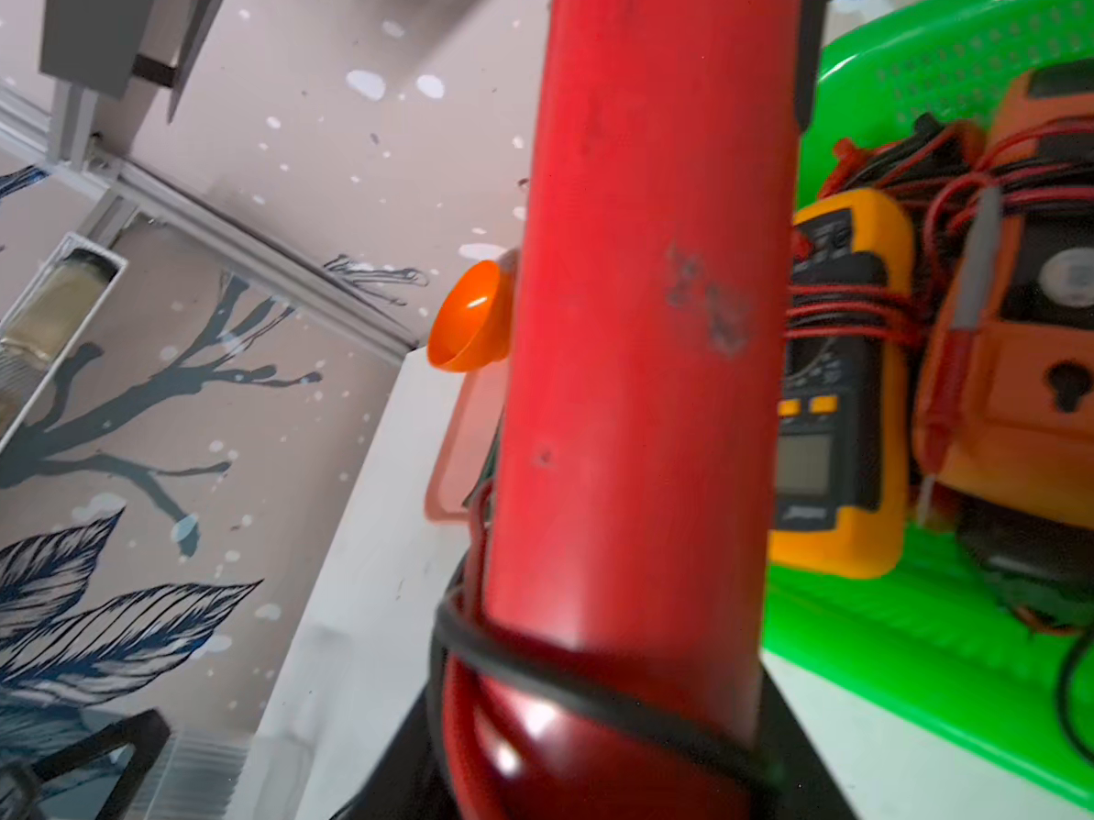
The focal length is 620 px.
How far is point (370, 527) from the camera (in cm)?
65.7
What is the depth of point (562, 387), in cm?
6.2
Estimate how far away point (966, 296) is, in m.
0.203
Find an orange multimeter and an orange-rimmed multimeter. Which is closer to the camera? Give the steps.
Orange multimeter: at (1079, 351), depth ~ 18.5 cm
Orange-rimmed multimeter: at (841, 405), depth ~ 22.3 cm
Compare the depths: 18.5 < 22.3
Closer: orange multimeter
